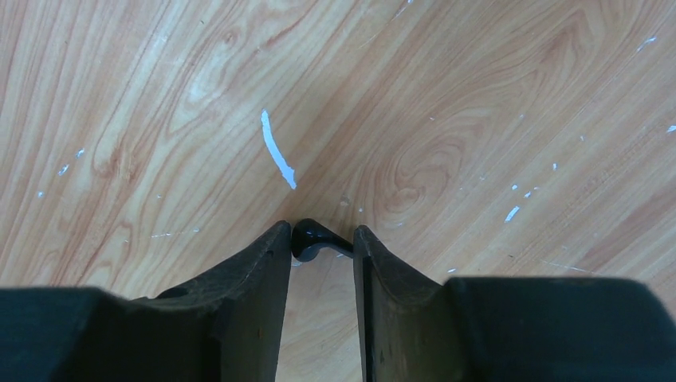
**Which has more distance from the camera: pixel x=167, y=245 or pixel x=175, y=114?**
pixel x=167, y=245

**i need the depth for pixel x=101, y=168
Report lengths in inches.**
5.4

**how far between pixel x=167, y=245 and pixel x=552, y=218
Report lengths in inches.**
6.8

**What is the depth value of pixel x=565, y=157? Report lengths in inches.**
5.6

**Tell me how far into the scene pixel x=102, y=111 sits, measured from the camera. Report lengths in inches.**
5.0

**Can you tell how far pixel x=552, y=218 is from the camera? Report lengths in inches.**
6.1

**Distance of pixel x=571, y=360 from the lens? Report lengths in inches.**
1.1

